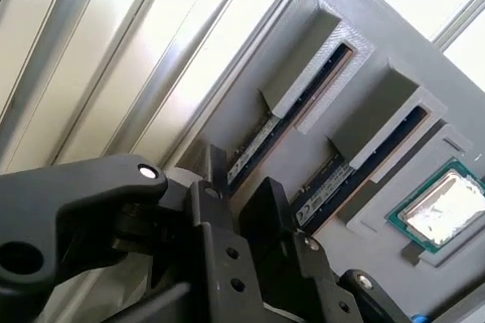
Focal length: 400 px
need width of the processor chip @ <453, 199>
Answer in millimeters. about 37 mm
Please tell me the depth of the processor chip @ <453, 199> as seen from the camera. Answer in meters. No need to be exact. about 0.17 m
